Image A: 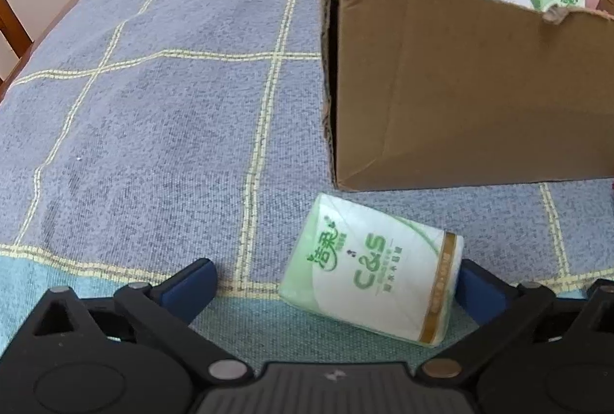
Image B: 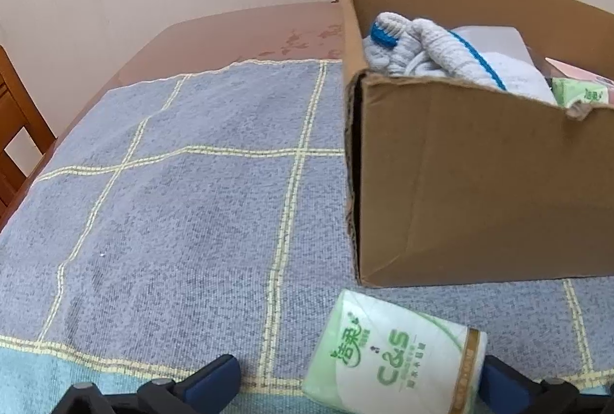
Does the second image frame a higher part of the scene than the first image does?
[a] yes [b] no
[a]
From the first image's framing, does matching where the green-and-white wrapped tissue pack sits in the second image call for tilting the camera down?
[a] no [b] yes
[a]
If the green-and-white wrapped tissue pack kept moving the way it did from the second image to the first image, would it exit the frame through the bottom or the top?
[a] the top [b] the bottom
[a]
